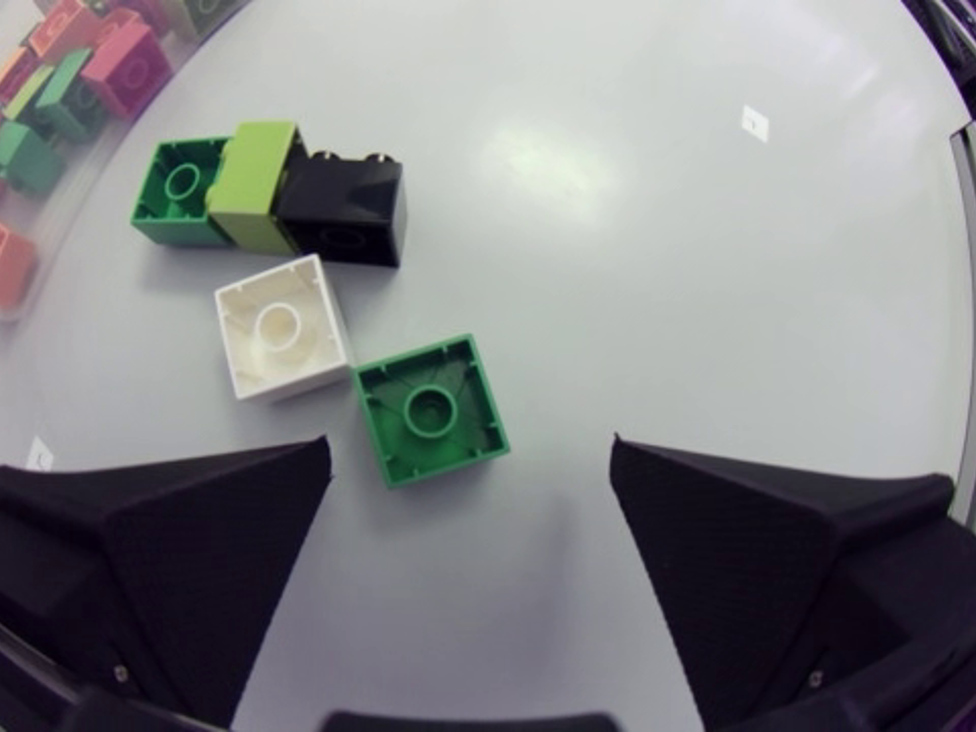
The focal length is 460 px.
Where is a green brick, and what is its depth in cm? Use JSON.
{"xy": [436, 428], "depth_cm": 11.5}
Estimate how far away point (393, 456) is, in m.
0.112
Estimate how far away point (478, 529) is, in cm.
12.7
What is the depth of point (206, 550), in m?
0.055
